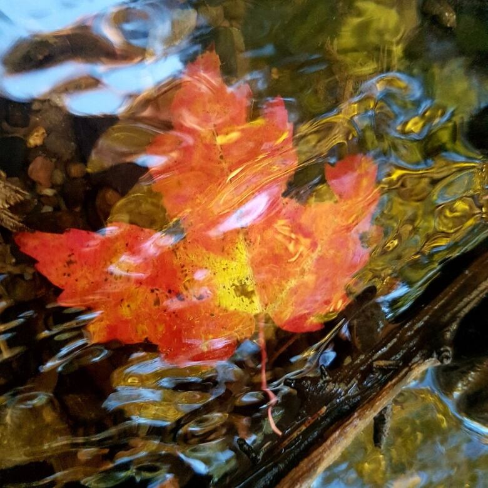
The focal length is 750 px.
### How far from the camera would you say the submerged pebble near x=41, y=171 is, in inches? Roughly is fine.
about 9 in

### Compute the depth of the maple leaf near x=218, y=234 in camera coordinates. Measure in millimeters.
about 236 mm

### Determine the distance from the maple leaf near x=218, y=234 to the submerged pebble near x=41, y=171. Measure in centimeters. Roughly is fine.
about 6 cm

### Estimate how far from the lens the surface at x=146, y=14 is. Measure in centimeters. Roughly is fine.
about 22 cm

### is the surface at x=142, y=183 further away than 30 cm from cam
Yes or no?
no

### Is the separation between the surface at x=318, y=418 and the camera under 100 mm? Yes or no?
no

